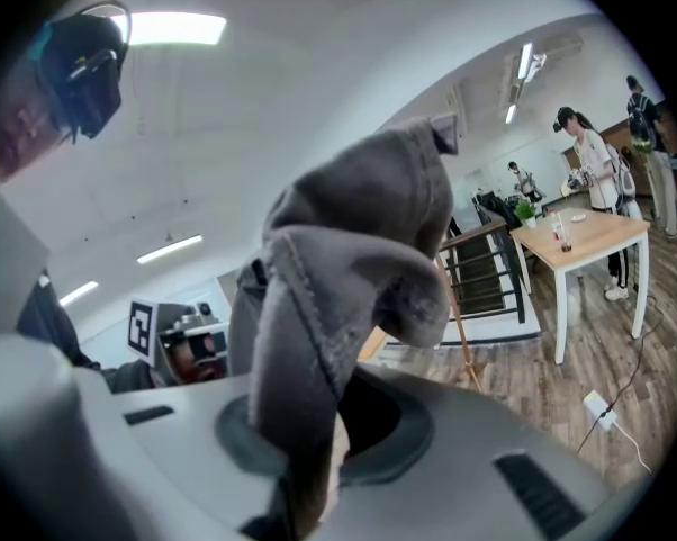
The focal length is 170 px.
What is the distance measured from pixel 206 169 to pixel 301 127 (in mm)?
1799

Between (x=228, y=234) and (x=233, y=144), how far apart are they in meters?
2.26

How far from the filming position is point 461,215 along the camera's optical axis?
19.090 ft

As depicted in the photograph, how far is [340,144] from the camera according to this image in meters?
1.62

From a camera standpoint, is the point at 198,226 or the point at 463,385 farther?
the point at 198,226

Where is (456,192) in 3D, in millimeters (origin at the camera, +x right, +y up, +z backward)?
(4629, 3077, -5676)

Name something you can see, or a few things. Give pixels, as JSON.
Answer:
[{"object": "grey fabric cap", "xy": [353, 260]}]

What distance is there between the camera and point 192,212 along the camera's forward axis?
2793 millimetres

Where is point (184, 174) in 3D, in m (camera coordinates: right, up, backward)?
(-2.502, 1.616, -1.989)

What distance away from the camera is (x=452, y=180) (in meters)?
5.25

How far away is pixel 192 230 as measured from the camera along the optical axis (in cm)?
301.5

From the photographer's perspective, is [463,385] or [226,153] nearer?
[463,385]

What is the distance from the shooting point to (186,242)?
2.43 m

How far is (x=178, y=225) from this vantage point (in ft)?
8.90

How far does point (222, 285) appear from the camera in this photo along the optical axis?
3825 mm

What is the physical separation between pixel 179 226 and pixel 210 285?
5.433ft

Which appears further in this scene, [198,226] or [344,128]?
[198,226]

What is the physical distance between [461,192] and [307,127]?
21.230 feet
